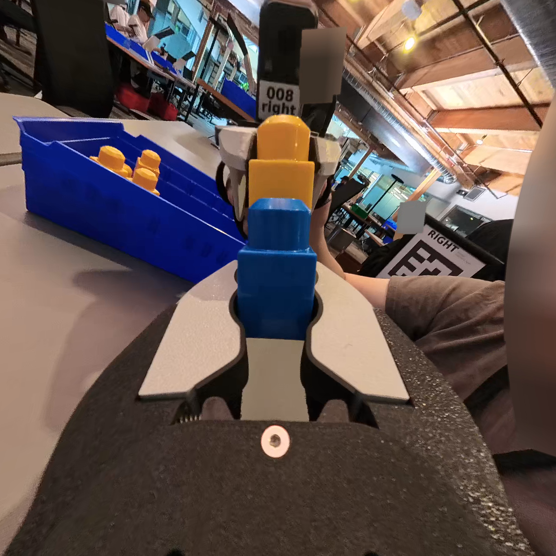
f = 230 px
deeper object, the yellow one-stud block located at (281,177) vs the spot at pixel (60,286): The spot at pixel (60,286).
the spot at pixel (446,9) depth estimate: 2971 mm.
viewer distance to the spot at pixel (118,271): 289 mm.
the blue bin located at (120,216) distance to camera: 284 mm.
